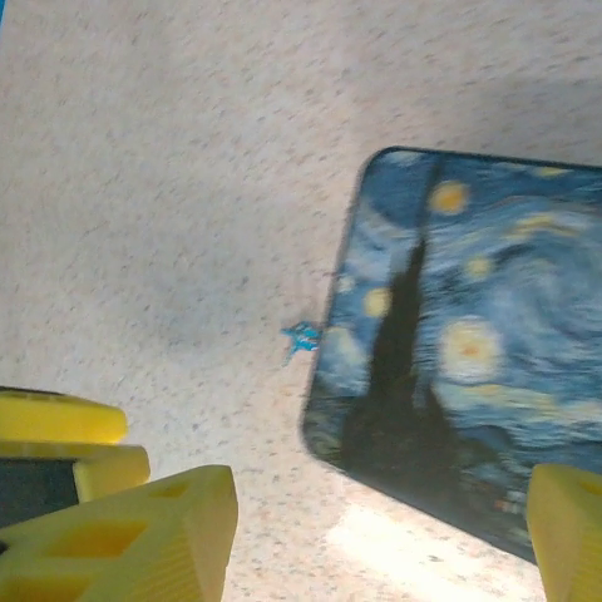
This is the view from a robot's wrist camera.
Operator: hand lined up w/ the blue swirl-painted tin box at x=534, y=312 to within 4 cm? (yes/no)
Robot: no
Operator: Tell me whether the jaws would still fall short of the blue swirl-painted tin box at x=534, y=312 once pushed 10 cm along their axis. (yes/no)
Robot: no
